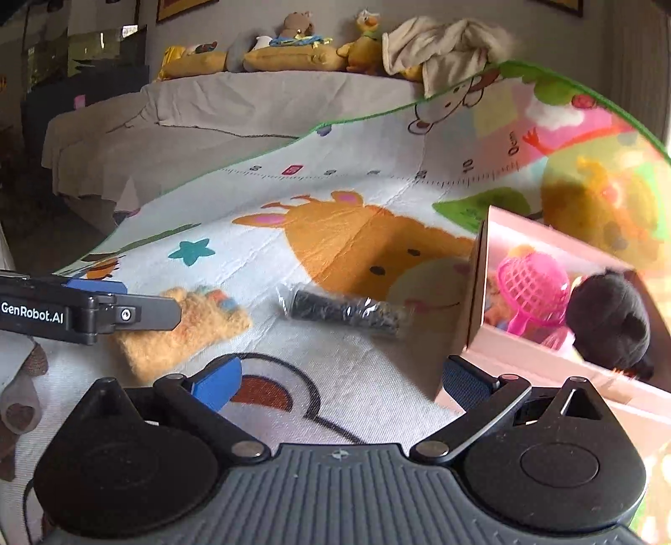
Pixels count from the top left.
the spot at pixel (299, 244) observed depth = 12 inches
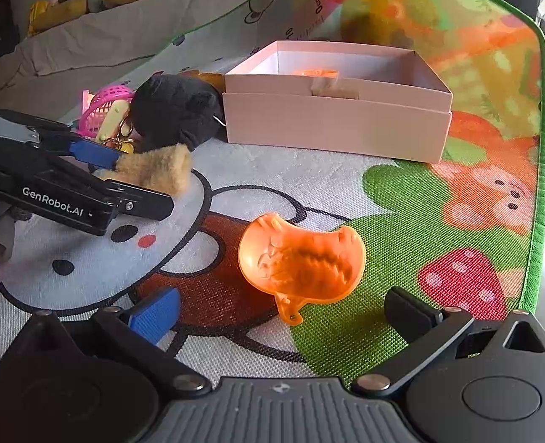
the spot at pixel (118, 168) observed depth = 9 inches
